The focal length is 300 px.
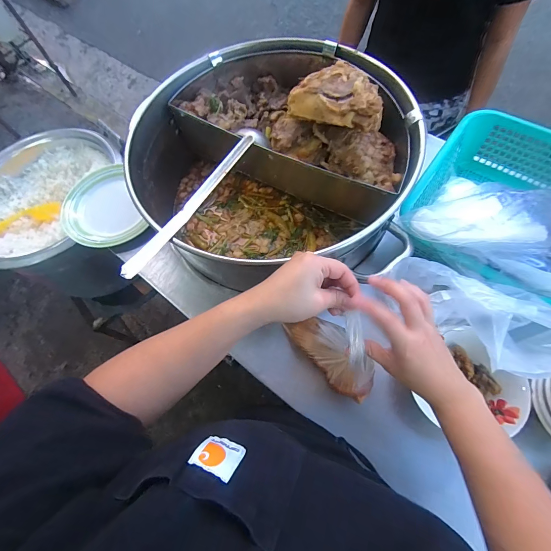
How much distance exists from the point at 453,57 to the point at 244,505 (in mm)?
1107

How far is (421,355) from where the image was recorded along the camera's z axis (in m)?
0.30

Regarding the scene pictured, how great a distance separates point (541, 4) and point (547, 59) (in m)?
0.35

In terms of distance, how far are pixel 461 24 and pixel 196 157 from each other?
2.481 ft

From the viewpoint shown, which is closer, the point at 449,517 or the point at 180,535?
the point at 180,535

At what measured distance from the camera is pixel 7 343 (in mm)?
1423

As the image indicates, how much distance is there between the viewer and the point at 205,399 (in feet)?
1.52

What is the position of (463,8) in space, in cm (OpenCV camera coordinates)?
(46.4, -65.7, 74.4)

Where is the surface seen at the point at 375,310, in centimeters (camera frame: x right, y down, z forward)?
(9.9, 3.4, 30.0)

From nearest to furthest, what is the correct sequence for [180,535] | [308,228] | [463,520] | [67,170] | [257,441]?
[180,535], [257,441], [463,520], [308,228], [67,170]

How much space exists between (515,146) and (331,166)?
323 millimetres

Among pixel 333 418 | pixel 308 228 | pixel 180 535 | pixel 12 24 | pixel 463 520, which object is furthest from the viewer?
pixel 12 24

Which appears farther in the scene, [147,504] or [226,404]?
[226,404]

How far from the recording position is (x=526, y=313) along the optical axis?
0.28 metres

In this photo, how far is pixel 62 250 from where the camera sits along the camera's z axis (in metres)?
0.71

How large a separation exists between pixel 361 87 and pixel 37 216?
921 millimetres

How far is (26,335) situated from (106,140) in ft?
3.56

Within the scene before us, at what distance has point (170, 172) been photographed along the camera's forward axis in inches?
24.40

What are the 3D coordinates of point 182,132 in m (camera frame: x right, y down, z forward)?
(-0.189, -0.293, 0.617)

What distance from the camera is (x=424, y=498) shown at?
15.07 inches

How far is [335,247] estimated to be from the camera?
1.252 feet

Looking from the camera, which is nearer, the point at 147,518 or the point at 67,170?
the point at 147,518

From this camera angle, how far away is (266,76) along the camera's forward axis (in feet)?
1.94
